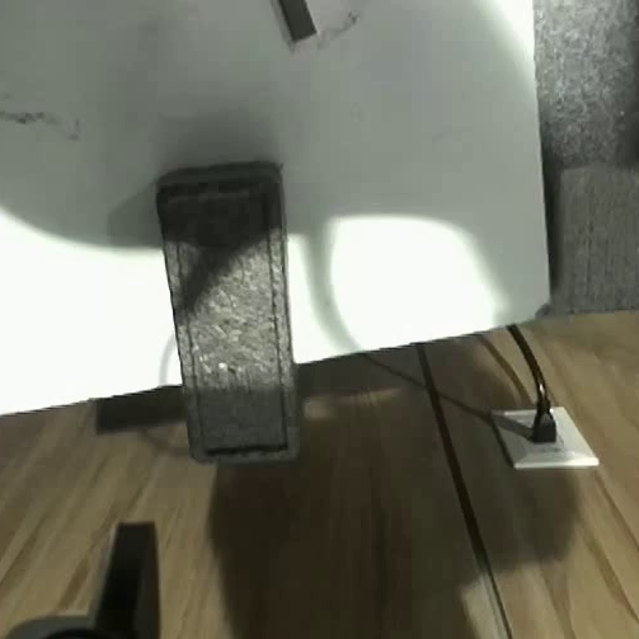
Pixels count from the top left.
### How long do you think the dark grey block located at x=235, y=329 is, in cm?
13

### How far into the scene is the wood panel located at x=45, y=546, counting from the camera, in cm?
90

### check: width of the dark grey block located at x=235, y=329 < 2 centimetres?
no

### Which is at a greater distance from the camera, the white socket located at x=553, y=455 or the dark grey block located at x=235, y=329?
white socket

